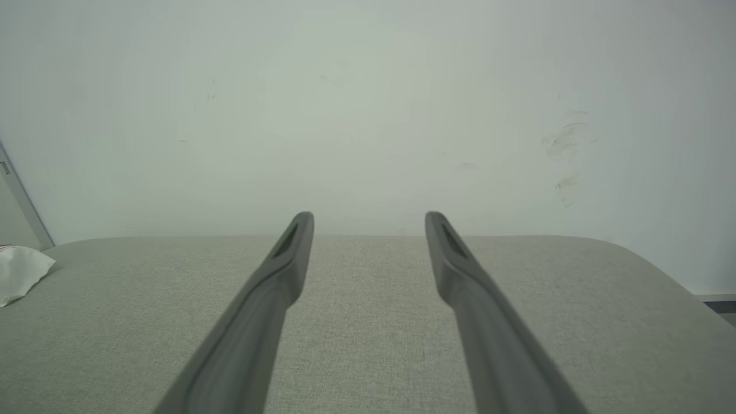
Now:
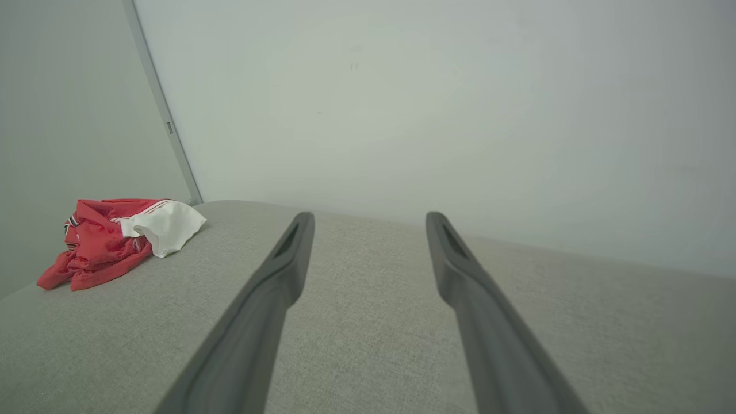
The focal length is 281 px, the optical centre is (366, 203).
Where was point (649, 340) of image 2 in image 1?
[424, 283]
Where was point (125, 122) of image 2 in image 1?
out of view
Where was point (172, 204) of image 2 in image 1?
[12, 250]
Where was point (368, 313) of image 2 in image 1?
[220, 309]
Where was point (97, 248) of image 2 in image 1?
out of view
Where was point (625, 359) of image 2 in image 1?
[405, 298]
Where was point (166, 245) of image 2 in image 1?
[7, 292]
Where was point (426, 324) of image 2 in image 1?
hidden
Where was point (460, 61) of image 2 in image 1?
[303, 93]
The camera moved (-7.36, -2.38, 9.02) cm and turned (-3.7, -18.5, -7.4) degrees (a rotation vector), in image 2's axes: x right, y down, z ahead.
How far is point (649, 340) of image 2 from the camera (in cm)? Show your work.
Match in image 1: (424, 283)
Lens distortion: too large to triangulate
Depth by eye ≈ 22.3 cm
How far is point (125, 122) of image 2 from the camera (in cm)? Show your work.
Match in image 1: out of view, so can't triangulate
Depth by eye ≈ 81.3 cm
